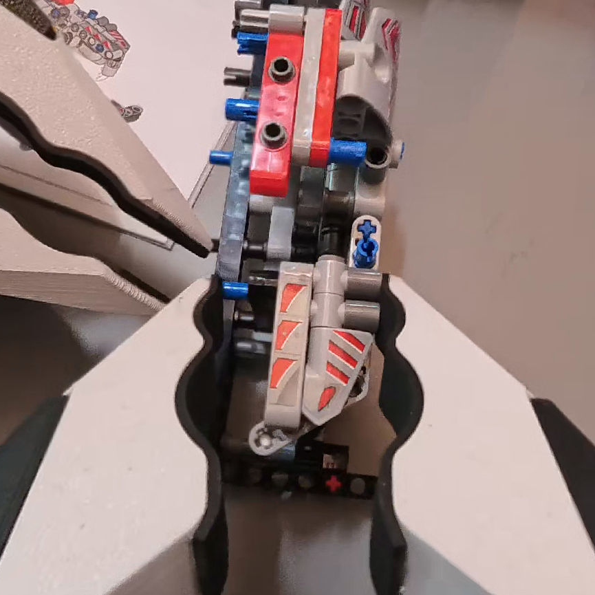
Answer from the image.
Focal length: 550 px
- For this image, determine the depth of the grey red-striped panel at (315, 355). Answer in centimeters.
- 12.5 centimeters
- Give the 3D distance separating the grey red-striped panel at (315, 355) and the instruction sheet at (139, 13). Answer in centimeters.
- 19.9 centimeters
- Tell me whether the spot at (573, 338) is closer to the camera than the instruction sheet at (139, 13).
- Yes
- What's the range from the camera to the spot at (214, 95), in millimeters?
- 237 millimeters
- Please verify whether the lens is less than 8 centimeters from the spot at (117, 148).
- No
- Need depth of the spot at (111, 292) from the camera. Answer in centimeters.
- 15.0 centimeters
